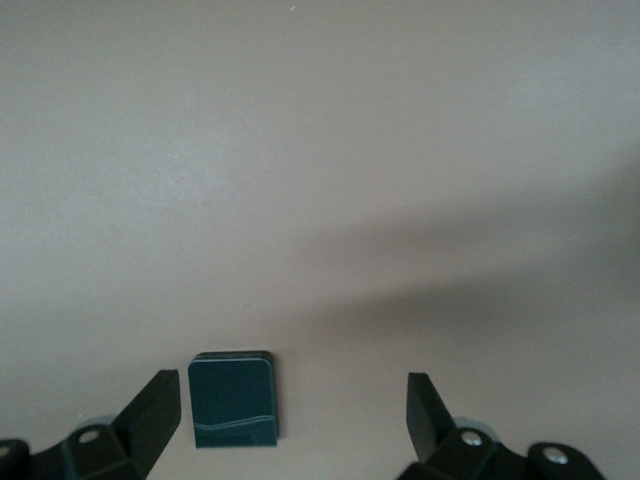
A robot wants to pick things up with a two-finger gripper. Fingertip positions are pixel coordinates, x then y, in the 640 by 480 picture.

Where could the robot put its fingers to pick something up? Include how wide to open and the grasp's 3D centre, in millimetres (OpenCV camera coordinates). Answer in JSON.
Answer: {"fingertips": [[185, 398], [286, 394]], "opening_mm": 90, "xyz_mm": [-76, 137, 339]}

